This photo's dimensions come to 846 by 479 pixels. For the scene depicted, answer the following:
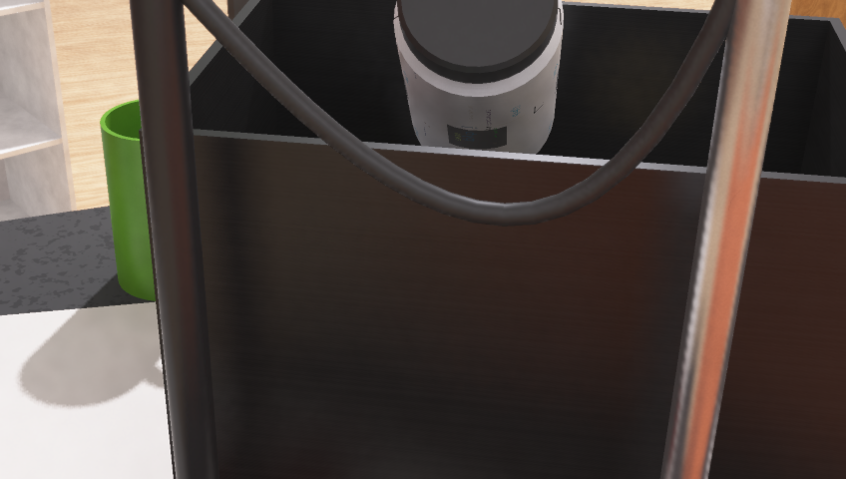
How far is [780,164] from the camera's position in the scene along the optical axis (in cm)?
64.8

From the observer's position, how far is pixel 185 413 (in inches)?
18.71

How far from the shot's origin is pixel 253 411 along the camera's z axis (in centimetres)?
52.8

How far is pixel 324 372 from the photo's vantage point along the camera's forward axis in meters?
0.513

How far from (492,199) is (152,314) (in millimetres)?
362

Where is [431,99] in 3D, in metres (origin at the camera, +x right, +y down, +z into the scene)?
(0.004, -0.063, 0.538)

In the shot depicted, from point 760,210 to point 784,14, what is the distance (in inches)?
4.16

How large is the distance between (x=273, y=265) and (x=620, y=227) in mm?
141

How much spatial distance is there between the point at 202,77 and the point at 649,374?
9.10 inches

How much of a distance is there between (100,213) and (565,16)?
1.357 ft

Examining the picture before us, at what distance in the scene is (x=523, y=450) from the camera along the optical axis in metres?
0.519

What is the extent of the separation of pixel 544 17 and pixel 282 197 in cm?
13.4

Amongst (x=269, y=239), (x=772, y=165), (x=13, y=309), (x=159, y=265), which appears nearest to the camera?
(x=159, y=265)

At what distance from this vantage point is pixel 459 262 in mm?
479

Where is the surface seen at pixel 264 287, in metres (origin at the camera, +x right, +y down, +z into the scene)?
(-0.065, 0.020, 0.497)

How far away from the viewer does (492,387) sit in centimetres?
50.6

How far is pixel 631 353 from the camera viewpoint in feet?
1.603

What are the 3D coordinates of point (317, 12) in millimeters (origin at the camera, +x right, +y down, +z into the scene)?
(-56, -121, 642)

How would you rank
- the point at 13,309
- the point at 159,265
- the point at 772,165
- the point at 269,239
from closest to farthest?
the point at 159,265, the point at 269,239, the point at 772,165, the point at 13,309

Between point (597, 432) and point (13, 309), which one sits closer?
point (597, 432)

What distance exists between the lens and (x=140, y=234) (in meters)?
0.753

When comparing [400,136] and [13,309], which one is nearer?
[400,136]

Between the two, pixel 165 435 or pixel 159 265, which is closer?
pixel 159 265
